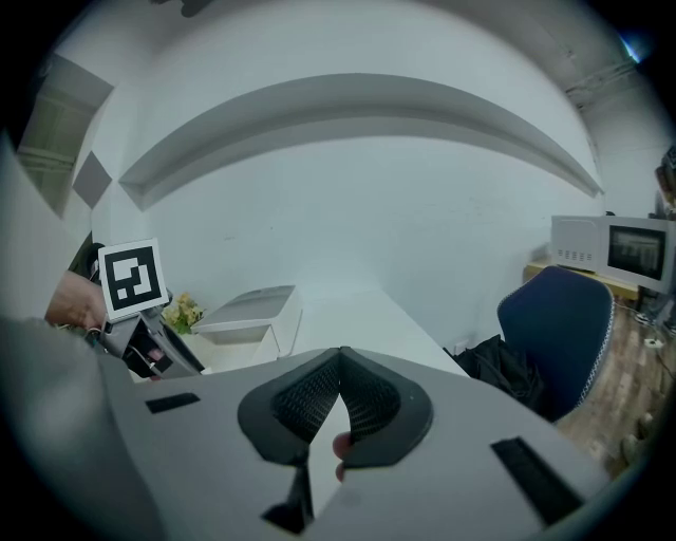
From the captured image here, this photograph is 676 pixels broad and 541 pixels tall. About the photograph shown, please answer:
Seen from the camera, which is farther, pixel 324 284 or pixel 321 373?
pixel 324 284

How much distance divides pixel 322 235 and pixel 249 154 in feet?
1.367

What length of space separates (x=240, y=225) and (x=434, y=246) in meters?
0.724

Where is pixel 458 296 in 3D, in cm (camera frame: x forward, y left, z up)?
(58.8, -51.5, -11.0)

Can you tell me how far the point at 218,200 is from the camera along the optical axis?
1.612ft

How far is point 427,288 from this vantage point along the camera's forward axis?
0.576 meters

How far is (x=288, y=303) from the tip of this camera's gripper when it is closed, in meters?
0.274

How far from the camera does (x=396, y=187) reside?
509mm

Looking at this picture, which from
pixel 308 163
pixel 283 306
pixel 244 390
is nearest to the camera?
pixel 244 390

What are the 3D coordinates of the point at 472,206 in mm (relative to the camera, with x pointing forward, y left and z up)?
(525, -557, 268)

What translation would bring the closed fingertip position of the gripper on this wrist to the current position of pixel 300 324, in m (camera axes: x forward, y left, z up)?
(0.292, 0.094, -0.089)

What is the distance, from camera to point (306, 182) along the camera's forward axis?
1.631 ft

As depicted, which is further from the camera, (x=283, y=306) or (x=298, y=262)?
(x=298, y=262)

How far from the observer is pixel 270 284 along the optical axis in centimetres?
55.4

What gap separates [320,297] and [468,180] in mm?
773

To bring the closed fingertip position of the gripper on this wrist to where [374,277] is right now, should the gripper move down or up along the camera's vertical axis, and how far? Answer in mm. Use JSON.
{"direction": "up", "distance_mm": 29}

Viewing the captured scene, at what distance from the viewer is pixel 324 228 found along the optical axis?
0.527m

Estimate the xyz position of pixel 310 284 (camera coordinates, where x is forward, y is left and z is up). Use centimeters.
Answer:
(55.9, 10.3, -5.0)

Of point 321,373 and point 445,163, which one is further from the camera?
point 445,163

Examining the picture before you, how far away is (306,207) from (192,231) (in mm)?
490

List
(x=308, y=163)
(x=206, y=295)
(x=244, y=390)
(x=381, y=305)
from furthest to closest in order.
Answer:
(x=206, y=295) → (x=308, y=163) → (x=381, y=305) → (x=244, y=390)

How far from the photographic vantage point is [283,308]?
313 millimetres

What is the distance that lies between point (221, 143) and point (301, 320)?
0.745 metres

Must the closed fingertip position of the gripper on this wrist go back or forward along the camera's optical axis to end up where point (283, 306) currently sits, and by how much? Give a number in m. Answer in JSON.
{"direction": "forward", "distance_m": 0.211}

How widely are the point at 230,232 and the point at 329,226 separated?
0.366 metres

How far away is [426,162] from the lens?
492mm

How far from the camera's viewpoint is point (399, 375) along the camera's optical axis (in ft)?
0.225
